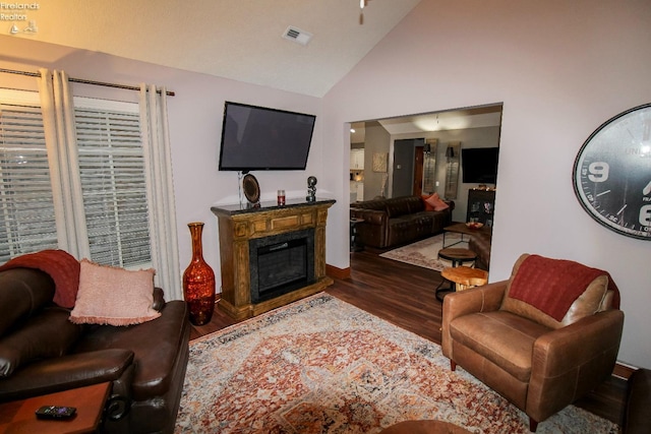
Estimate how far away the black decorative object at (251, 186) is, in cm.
348.1
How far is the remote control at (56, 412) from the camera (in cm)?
123.3
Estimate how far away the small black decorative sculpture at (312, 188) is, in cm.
396.3
